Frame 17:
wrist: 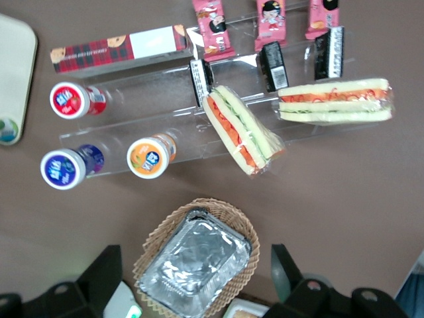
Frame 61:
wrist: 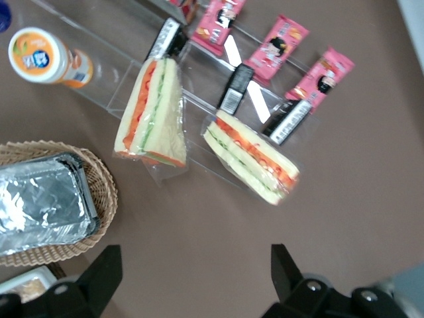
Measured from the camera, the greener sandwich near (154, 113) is 28.6 cm away.
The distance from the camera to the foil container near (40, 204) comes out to 47.4 cm.
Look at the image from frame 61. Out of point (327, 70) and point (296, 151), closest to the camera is point (327, 70).
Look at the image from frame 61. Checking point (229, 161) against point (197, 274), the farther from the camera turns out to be point (197, 274).
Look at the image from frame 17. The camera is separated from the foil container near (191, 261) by 55.8 cm.
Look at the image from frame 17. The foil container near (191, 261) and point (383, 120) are 45.1 cm apart.
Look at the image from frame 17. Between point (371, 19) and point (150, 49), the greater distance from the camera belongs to point (371, 19).
